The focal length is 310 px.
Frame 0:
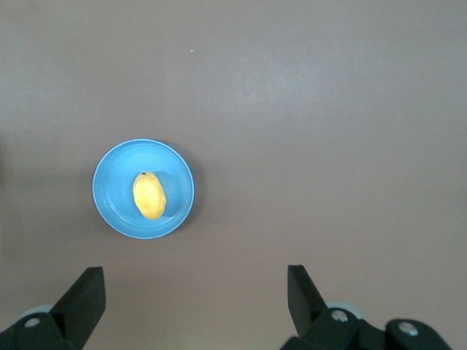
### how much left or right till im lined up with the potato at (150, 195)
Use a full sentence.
The arm's lateral step to align the jaws with the potato at (150, 195) is 0.10 m to the left.

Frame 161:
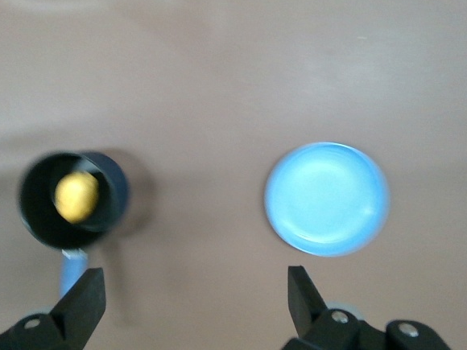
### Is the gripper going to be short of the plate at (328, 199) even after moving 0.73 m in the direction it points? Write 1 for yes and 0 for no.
0

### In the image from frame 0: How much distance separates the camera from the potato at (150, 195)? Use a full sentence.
The range from the camera to the potato at (150, 195) is 0.56 m.

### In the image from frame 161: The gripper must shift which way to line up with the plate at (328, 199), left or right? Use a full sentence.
With respect to the fingers, the plate at (328, 199) is located on the right.

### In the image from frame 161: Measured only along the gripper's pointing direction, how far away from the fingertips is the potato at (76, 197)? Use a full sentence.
Only counting the approach direction, the potato at (76, 197) is forward of the fingertip plane by 0.38 m.

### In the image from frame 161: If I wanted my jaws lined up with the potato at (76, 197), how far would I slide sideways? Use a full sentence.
The horizontal offset in the image from the tool tip to the potato at (76, 197) is 0.23 m to the left.

